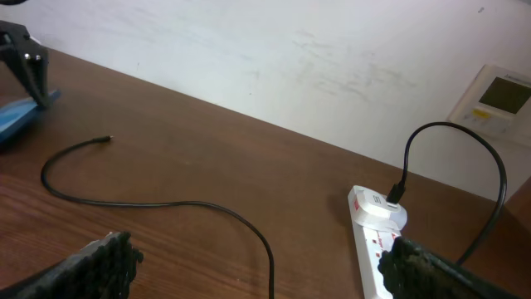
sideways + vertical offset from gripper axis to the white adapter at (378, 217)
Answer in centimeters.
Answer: Right: 15.0 cm and down: 15.6 cm
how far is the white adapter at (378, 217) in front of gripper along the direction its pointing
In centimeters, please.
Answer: 21.1 cm
